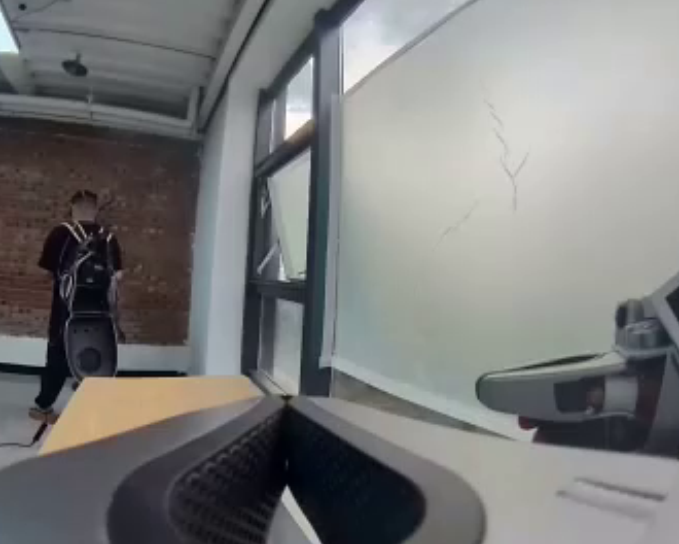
In this photo, of point (550, 242) and point (287, 264), the more distant one is point (287, 264).
Of point (451, 106) and point (140, 36), the one farther from the camera is point (140, 36).
By my estimate, point (70, 266) is 4.7 feet from the camera.
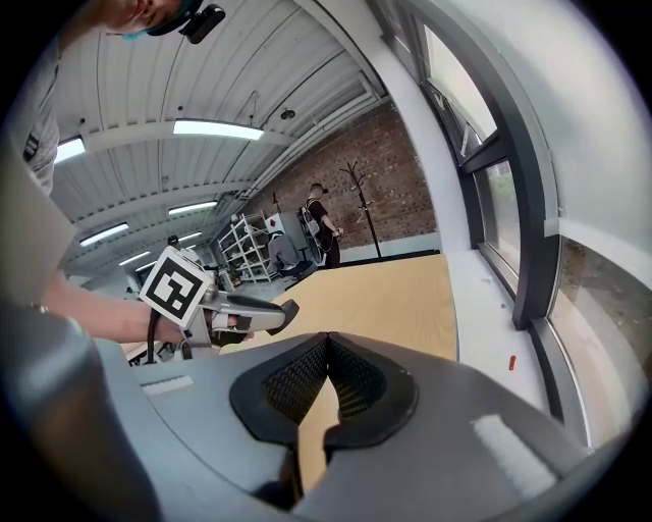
In this photo, of point (300, 187) and point (453, 321), the more distant one is point (300, 187).
Of point (340, 140) and point (464, 219), the one farther from the camera is point (340, 140).
By my estimate, point (394, 203) is 7.6 feet from the camera.
